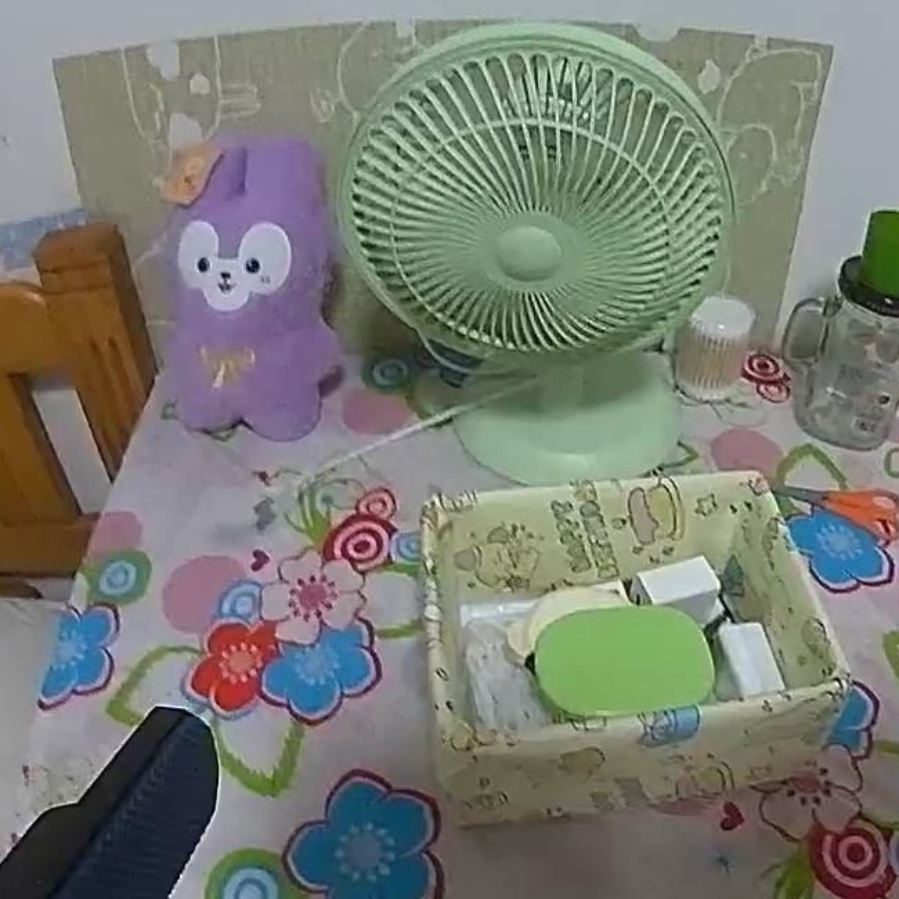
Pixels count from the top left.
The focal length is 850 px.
### Sweeping your eyes across the image from left to right, which do you reach first, the purple plush toy or the green desk fan?
the purple plush toy

### Suppose something hits the purple plush toy on the side opposite the green desk fan. Does the purple plush toy move right or left in the image?
right

### Should the camera swing right or left to bring the smooth green rounded-rectangle lid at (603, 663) toward the centre of the view?
right

### If the robot turned its wrist camera as little as possible so that the smooth green rounded-rectangle lid ended up dead centre, would it turn left or right?
right

